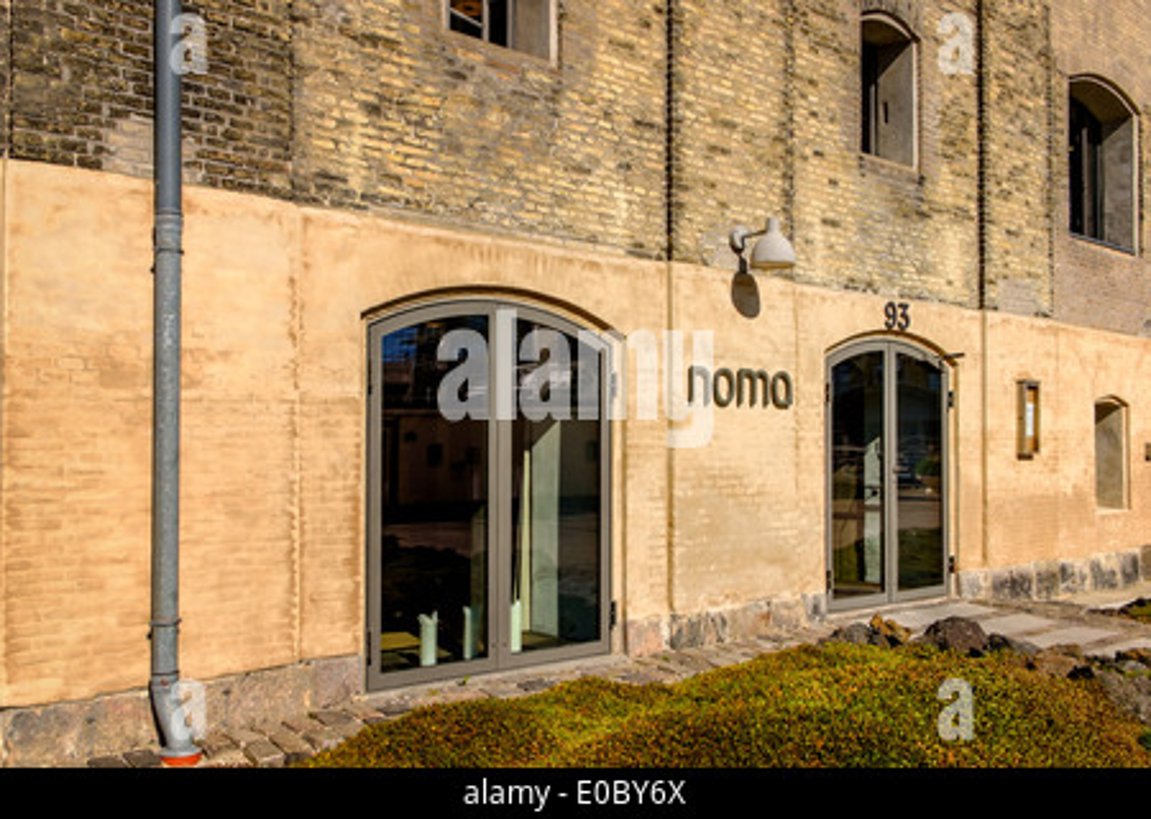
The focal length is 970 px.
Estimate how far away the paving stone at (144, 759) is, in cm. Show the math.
Edge pixels: (124, 758), (160, 758)
True size: about 19.5 cm
Apparent size = 160 - 124 = 36 px
Distance = focal length * true size / apparent size = 970 * 19.5 / 36 = 525.4 cm
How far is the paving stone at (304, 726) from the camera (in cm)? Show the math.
Edge pixels: (287, 729), (323, 718)
True size: about 22.3 cm
Apparent size = sqrt((323 - 287)^2 + (729 - 718)^2) = 38 px
Distance = focal length * true size / apparent size = 970 * 22.3 / 38 = 569.2 cm
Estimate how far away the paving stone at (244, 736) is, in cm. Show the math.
Edge pixels: (225, 734), (267, 737)
True size: about 24.0 cm
Apparent size = sqrt((267 - 225)^2 + (737 - 734)^2) = 42 px
Distance = focal length * true size / apparent size = 970 * 24.0 / 42 = 554.3 cm
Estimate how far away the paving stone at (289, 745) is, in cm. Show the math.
Edge pixels: (281, 728), (302, 762)
True size: about 22.2 cm
Apparent size = sqrt((302 - 281)^2 + (762 - 728)^2) = 40 px
Distance = focal length * true size / apparent size = 970 * 22.2 / 40 = 538.4 cm
